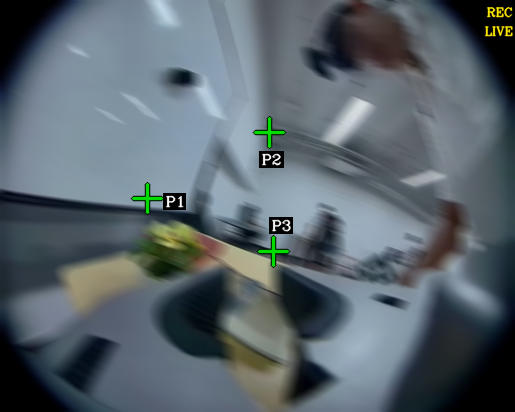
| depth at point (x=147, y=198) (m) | 0.3 |
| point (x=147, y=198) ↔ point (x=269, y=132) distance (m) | 3.2 |
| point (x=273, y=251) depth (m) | 3.3 |
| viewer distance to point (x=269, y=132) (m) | 2.8 |
